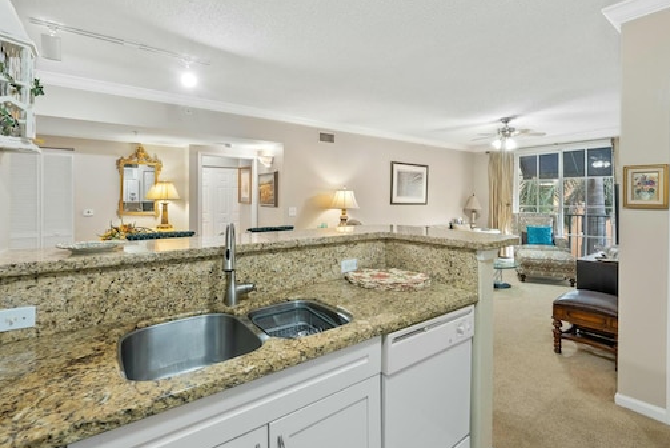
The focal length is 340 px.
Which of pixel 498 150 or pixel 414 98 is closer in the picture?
pixel 414 98

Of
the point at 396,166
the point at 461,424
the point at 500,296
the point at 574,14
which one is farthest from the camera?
the point at 396,166

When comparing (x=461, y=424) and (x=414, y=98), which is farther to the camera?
(x=414, y=98)

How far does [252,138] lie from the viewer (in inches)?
173

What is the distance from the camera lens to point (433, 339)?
4.94 feet

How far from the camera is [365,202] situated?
5767mm

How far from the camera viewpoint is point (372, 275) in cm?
187

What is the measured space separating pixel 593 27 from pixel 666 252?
1.53 metres

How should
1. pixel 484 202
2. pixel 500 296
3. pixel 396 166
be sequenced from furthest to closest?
pixel 484 202
pixel 396 166
pixel 500 296

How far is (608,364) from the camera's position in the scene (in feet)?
9.45

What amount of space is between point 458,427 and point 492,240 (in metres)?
0.92

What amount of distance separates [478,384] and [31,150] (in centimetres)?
217

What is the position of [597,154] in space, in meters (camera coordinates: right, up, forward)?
(4.56, 1.23, 5.86)

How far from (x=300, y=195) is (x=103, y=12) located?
10.4 ft

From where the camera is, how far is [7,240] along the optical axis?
56.6 inches

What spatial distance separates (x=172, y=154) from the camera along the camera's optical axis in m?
5.75

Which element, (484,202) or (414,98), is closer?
(414,98)

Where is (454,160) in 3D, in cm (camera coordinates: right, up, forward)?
(254, 135, 716)

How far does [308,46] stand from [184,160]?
4.04 meters

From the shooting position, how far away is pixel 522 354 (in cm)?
310

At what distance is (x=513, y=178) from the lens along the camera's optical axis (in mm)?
6951

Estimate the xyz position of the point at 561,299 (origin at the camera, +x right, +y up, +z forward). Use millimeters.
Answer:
(2036, -667, 3112)

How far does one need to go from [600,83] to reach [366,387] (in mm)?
3794
